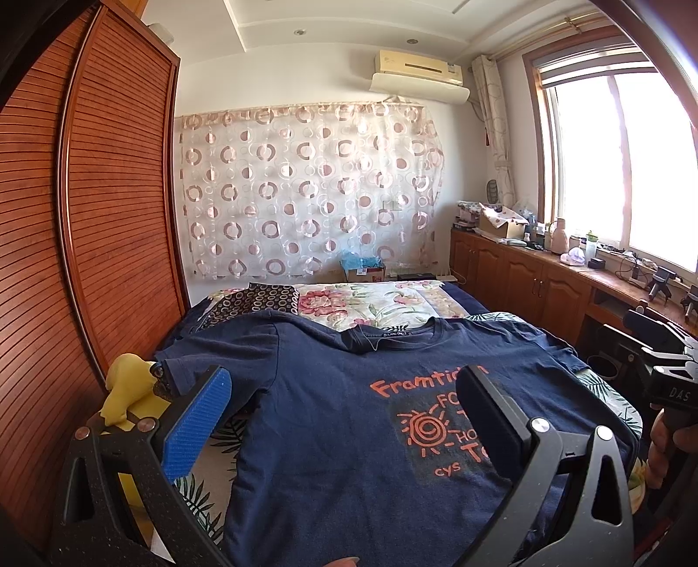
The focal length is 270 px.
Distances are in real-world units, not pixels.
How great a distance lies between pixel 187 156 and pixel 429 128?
2054 mm

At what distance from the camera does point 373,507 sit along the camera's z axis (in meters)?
0.20

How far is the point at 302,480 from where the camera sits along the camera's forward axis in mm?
223

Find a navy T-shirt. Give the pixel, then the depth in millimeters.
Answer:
(332, 419), 309 millimeters

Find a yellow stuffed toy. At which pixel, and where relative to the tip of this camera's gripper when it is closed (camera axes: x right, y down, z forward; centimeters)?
(124,393), offset (-44.5, 16.6, 26.3)

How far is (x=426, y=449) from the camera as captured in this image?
264 millimetres

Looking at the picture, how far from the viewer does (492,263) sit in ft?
5.74

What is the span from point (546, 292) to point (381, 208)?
1412 millimetres

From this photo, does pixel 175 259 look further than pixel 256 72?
No

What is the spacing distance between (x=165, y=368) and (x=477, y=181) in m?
2.63

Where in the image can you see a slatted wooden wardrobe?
(87, 227)

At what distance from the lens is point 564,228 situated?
4.156ft

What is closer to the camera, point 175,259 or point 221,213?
point 175,259

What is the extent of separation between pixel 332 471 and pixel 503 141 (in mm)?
2463

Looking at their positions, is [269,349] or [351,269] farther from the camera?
[351,269]

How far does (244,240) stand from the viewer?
206.4 cm

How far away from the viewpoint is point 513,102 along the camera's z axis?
1491 mm

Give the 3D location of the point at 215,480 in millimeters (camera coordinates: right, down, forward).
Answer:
(-140, 206, 223)

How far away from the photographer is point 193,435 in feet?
0.24

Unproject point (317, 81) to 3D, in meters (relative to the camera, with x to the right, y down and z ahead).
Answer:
(-0.201, -1.750, 1.712)
